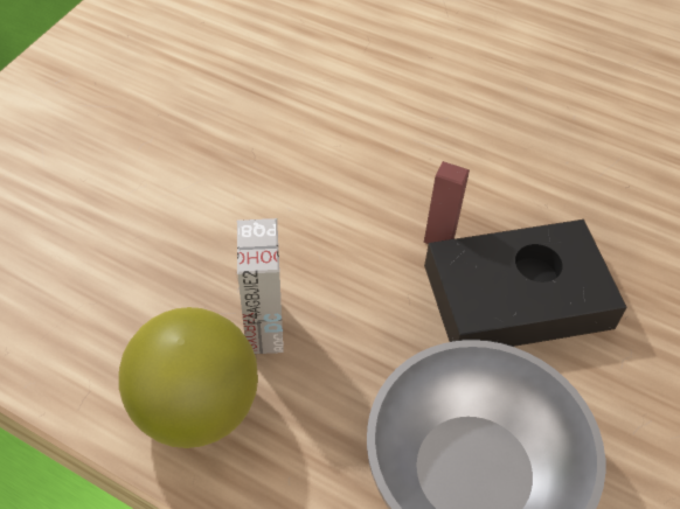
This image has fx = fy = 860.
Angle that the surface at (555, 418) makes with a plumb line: 36 deg
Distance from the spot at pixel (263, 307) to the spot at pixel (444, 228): 105 mm
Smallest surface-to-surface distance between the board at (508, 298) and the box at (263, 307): 72 mm
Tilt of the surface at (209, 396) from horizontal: 50 deg
